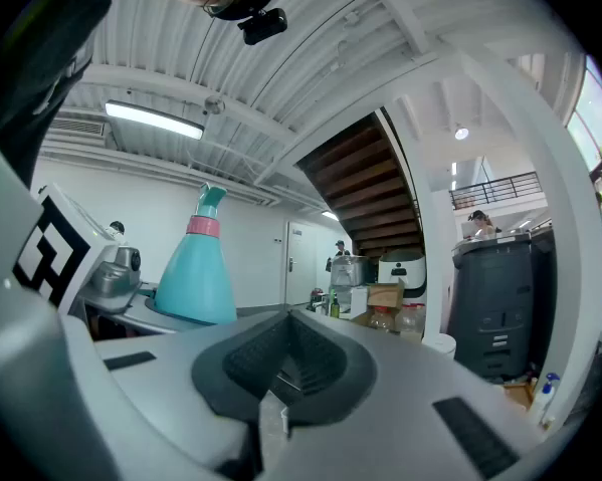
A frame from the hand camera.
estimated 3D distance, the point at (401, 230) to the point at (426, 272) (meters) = 1.03
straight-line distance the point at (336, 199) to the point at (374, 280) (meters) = 1.45
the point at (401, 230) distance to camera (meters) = 2.26
